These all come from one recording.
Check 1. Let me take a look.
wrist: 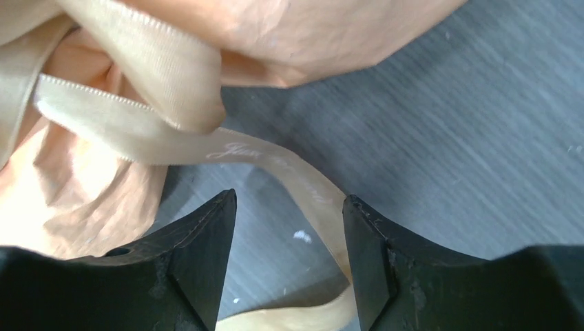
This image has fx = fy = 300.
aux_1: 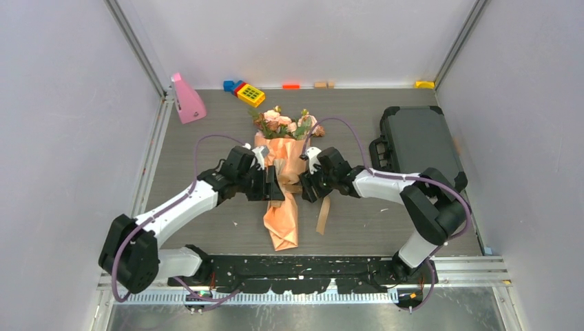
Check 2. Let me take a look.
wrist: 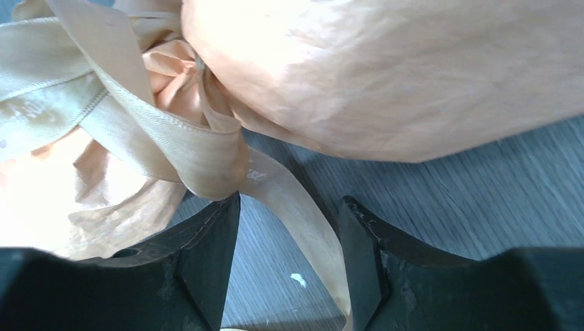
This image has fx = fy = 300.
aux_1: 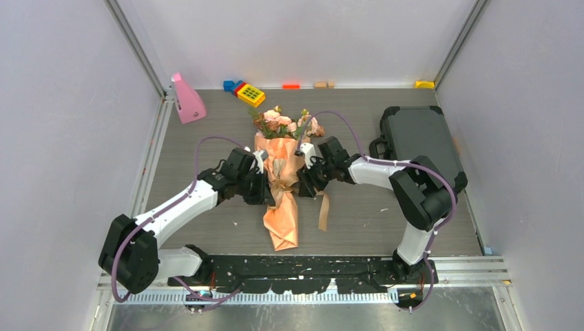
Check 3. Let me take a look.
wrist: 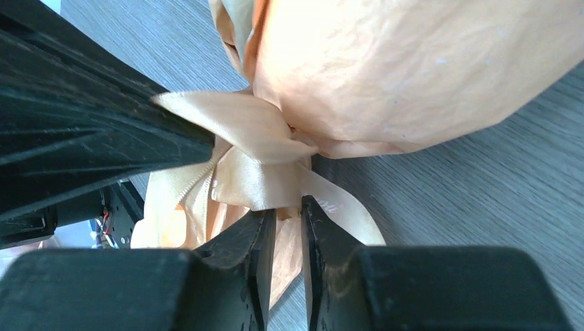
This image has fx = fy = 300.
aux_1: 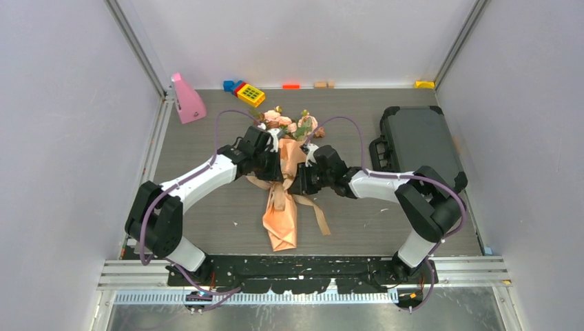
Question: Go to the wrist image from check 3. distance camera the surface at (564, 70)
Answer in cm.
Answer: Around 8.6cm.

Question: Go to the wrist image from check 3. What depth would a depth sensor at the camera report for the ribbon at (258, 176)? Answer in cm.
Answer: Around 11.3cm.

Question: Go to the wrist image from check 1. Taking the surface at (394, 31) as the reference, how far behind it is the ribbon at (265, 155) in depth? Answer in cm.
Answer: Around 5.4cm.

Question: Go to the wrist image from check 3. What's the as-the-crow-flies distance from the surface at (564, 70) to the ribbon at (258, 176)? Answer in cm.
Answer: Around 10.1cm.

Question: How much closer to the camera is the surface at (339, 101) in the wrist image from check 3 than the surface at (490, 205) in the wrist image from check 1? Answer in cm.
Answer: 4.7cm.

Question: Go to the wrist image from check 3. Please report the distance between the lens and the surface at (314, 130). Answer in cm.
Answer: Around 10.9cm.

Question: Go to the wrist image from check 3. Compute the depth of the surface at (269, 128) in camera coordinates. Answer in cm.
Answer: Around 10.3cm.

